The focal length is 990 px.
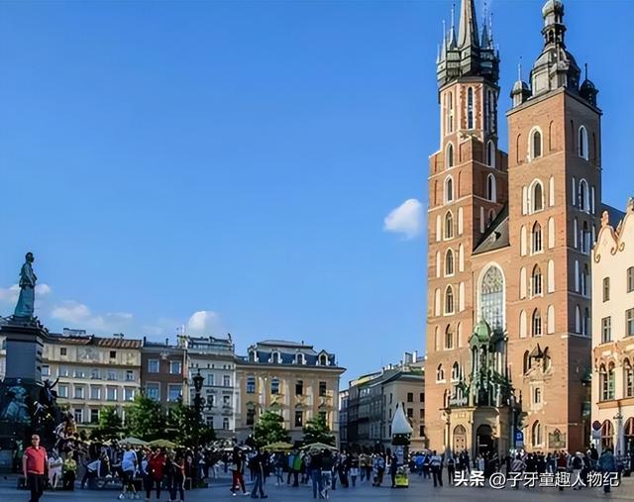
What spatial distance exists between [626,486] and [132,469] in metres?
19.4

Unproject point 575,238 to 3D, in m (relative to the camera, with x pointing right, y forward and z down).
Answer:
(19.53, 74.81, -0.97)

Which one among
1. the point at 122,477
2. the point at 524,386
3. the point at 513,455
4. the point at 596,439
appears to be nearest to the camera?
the point at 122,477

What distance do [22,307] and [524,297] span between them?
159 feet

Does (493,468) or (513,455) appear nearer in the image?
(493,468)

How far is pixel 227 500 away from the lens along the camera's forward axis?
94.0ft

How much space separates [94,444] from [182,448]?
1209 cm

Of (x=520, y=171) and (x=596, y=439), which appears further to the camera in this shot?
(x=520, y=171)

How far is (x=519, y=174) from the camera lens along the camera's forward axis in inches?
3108

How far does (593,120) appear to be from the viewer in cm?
7894

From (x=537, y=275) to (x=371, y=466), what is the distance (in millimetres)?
25088

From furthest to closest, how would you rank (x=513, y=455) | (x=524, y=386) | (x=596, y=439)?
(x=524, y=386) > (x=513, y=455) > (x=596, y=439)

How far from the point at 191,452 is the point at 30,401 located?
7.48 meters

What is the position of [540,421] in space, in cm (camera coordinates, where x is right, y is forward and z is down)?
(1642, 7262, 1252)

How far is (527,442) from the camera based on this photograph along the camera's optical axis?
7331 centimetres

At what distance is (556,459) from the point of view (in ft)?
181

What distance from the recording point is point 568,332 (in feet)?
237

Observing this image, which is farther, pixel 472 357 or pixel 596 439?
pixel 472 357

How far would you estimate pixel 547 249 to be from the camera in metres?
75.2

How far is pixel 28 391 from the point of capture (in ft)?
118

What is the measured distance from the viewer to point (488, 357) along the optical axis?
78250 mm

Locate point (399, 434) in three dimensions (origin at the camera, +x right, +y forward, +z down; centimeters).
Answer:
(550, 6575, 1219)

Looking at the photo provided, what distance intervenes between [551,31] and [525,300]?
21985 millimetres
